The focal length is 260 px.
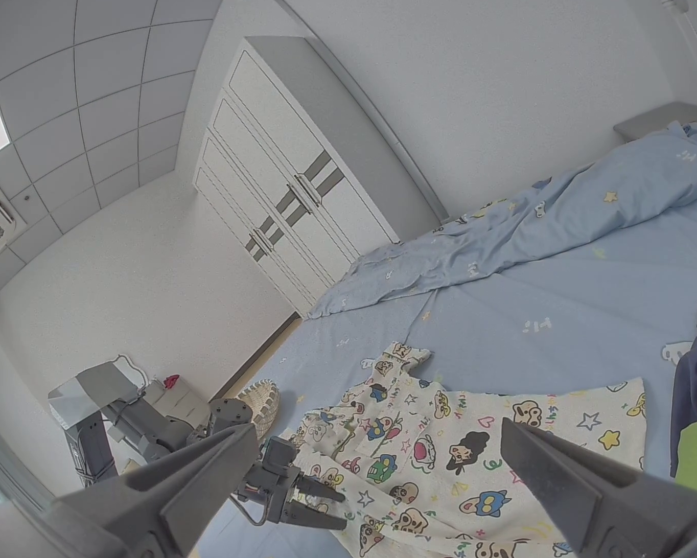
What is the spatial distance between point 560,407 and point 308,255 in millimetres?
1886

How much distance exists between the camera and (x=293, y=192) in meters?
1.691

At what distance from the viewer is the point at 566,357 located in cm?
28.9

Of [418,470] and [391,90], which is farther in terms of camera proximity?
[391,90]

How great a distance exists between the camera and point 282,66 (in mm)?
1269

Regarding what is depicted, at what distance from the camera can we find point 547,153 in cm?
112.9

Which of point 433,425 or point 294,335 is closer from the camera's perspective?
point 433,425

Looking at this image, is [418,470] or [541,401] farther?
[418,470]

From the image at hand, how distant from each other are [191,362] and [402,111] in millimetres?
3466

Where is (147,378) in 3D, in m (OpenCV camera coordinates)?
(-2.455, 1.154, 2.660)

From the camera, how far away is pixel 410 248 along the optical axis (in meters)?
1.132

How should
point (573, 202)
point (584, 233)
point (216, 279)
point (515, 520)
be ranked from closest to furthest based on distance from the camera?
point (515, 520) → point (584, 233) → point (573, 202) → point (216, 279)

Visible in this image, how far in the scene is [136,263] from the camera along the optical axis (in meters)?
2.906

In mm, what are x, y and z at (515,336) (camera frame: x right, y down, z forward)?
(285, 97, 394)

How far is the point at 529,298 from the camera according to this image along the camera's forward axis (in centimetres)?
44.3

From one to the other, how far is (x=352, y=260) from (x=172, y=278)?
2.684 meters

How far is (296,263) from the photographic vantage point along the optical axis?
7.116 feet

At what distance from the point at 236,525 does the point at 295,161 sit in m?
1.658

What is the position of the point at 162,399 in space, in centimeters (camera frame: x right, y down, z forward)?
(-209.6, 129.4, 244.8)

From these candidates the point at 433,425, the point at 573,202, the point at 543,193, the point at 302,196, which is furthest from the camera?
the point at 302,196

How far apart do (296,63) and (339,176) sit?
2.563 feet

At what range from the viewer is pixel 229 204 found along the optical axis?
2.204 m

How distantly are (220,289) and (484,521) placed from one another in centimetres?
375.2
